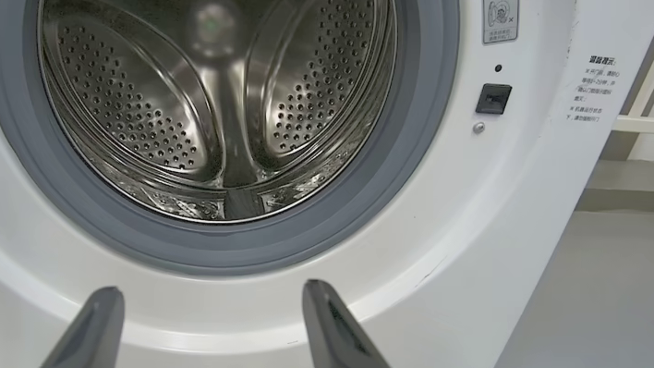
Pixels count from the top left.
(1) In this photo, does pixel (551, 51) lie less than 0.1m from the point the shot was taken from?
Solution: No.
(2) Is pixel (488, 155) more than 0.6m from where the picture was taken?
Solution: No.
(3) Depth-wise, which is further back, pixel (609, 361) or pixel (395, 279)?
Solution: Pixel (609, 361).
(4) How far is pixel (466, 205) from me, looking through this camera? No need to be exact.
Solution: Approximately 0.40m.
